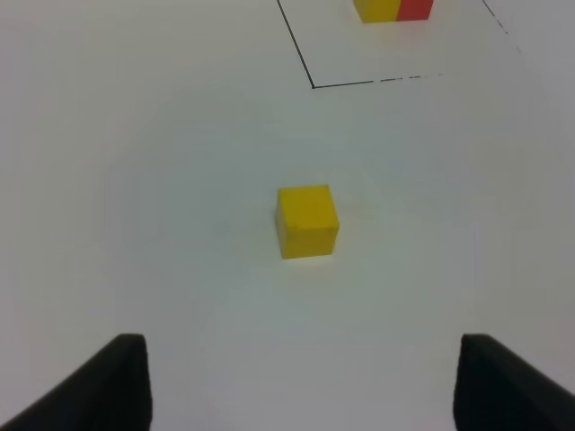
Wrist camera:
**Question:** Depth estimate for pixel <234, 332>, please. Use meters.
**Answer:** 0.345 meters.

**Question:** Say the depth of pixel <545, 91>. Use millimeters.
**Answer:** 504 millimeters.

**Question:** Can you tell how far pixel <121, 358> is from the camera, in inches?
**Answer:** 4.2 inches.

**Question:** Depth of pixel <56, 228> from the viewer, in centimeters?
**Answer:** 38.0 centimeters.

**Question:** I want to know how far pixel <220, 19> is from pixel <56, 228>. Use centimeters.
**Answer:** 26.8 centimeters.

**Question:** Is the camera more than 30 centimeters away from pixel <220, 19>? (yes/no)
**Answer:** Yes.

